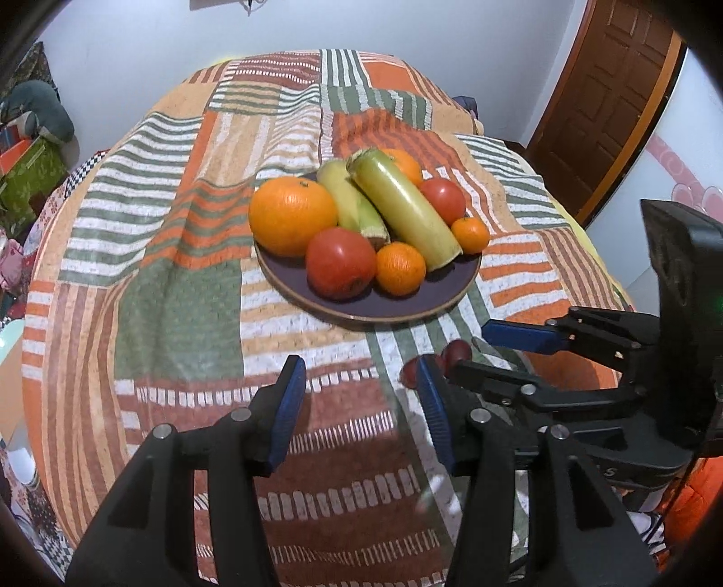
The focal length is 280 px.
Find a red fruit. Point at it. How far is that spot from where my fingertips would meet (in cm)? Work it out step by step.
Where the fingertips would meet: at (362, 363), depth ≈ 13.1 cm
Red fruit: at (340, 258), depth ≈ 16.3 cm
Forward = object depth − fingertip depth = 16.3 − 13.1 = 3.2 cm
Right of the fingertips ≈ -1.3 cm
Down from the fingertips ≈ -5.4 cm
Straight-line distance = √(forward² + right² + down²) = √(3.2² + (-1.3)² + (-5.4)²) = 6.4 cm
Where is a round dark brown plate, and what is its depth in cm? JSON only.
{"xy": [445, 286], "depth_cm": 20.6}
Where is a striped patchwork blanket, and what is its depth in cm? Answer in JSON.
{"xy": [157, 319], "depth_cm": 15.9}
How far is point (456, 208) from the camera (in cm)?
21.8
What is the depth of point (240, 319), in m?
0.178
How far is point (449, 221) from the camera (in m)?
0.219
